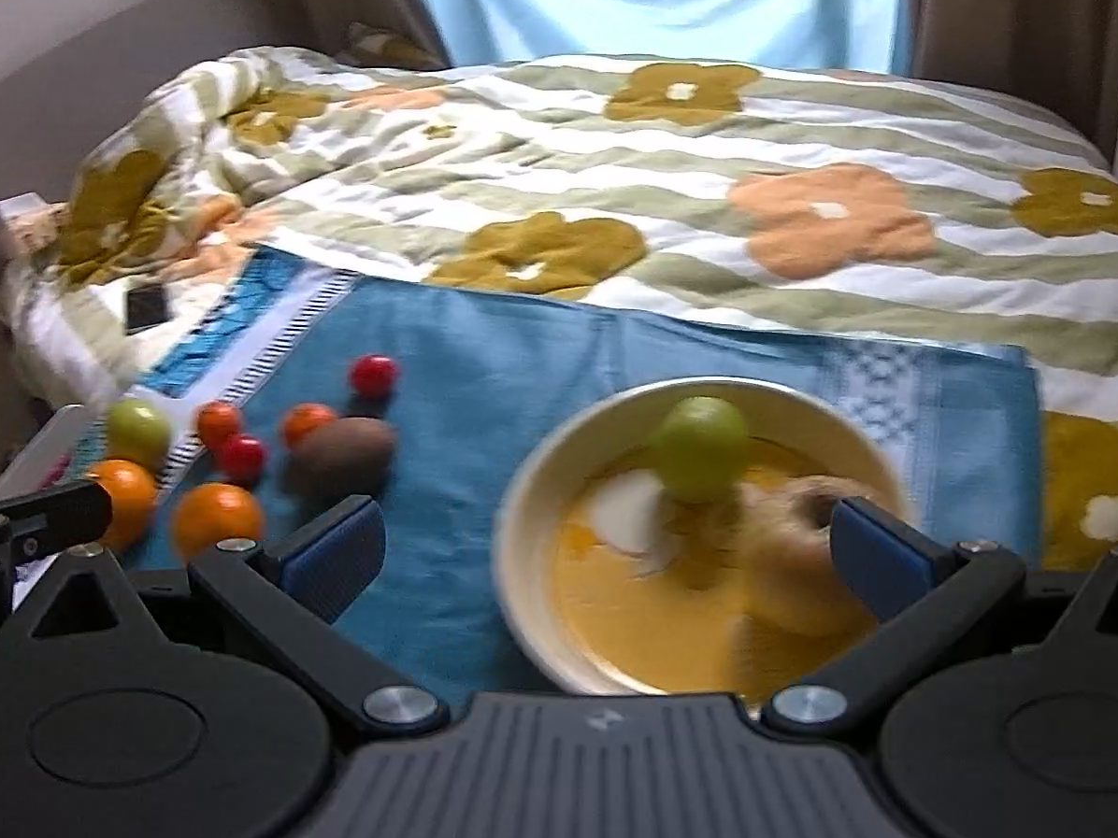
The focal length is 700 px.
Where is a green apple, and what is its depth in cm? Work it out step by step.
Position in the image: (698, 448)
Edges: (698, 396), (698, 502)
Size in pixels = 502 − 396 = 106 px
Actual size ≈ 5.3 cm
Distance = focal length × actual size / size in pixels = 700 × 5.3 / 106 = 35.0 cm
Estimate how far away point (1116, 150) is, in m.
1.11
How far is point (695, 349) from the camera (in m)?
0.46
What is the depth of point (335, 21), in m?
1.74
